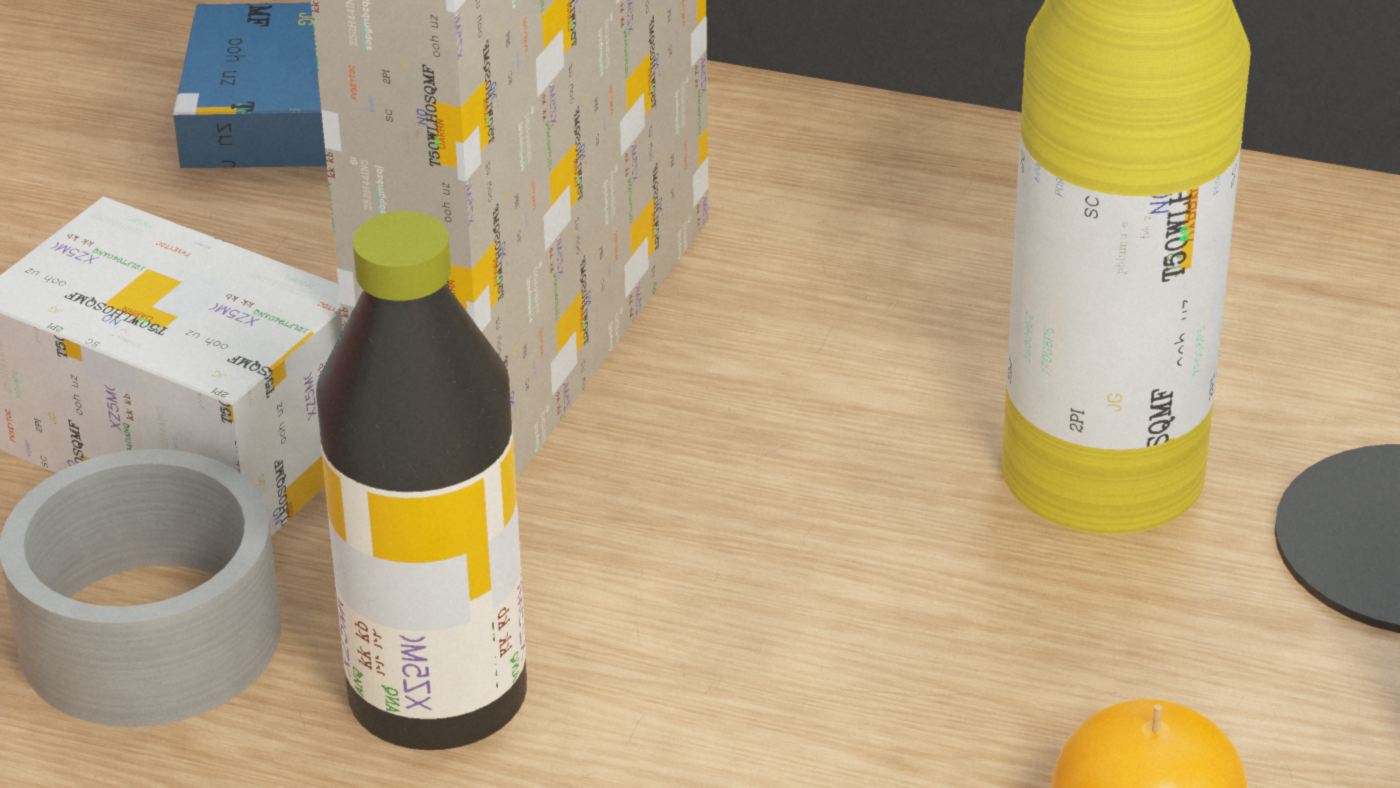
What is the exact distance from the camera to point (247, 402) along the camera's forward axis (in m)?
1.181

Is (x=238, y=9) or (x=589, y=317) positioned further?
(x=238, y=9)

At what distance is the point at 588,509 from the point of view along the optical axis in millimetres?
1236

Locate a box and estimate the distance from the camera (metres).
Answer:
(250, 88), 1.411 metres

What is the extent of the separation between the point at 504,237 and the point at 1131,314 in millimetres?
222

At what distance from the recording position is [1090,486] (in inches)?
47.59

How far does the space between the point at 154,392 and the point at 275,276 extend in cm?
6.9

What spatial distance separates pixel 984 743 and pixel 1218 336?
6.92 inches

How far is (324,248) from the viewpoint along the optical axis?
1.368 meters

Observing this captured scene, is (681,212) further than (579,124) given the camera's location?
Yes

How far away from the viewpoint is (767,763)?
1.130 metres

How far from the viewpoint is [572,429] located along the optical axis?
1273 millimetres

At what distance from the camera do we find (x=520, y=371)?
122.6 centimetres

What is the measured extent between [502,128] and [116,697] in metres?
0.236

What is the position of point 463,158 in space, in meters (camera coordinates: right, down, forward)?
(-0.080, -0.080, 1.133)

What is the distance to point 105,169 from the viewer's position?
1415 millimetres

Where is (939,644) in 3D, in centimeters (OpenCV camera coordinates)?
(8.4, 8.8, 117.5)

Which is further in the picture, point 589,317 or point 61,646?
point 589,317
